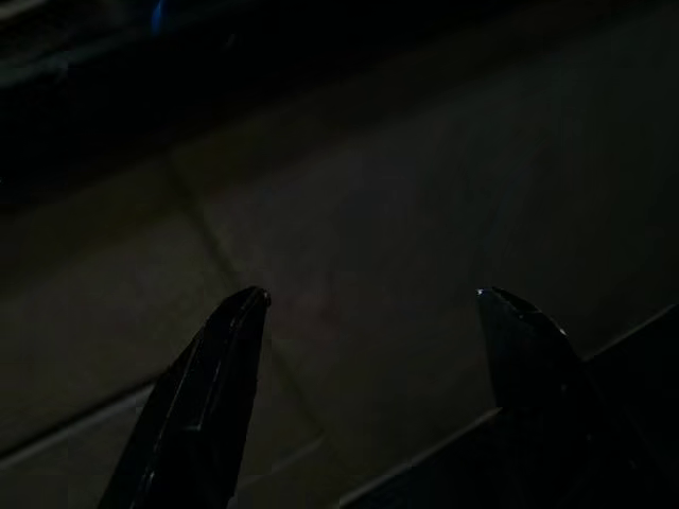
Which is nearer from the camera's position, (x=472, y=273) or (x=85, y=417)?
(x=85, y=417)

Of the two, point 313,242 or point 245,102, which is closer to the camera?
point 245,102

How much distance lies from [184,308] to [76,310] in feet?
0.234

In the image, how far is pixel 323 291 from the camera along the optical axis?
1.281ft

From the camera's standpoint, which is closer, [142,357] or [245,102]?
[245,102]

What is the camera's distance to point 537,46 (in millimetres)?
332

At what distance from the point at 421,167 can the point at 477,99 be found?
0.066 meters

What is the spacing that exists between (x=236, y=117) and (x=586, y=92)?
1.020ft

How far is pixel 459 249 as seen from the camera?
0.439 meters

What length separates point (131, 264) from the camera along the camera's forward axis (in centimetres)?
29.4

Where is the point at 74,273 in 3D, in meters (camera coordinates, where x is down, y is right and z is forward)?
(0.017, -0.176, 0.280)

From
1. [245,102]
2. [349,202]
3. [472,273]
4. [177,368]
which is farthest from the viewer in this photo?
[472,273]

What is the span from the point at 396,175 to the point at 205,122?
152 mm

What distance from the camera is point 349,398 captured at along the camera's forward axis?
521mm

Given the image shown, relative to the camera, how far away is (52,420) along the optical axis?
0.349 m

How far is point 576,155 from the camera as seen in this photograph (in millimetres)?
432

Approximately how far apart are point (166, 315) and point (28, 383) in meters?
0.109

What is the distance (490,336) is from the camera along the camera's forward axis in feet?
0.353

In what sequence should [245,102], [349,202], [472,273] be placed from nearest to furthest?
[245,102]
[349,202]
[472,273]

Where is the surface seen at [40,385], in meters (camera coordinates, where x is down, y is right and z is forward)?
(0.104, -0.229, 0.324)

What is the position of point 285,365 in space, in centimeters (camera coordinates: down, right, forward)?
(11.7, -5.9, 43.0)

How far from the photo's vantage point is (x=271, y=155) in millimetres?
290

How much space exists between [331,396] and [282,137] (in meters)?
0.326
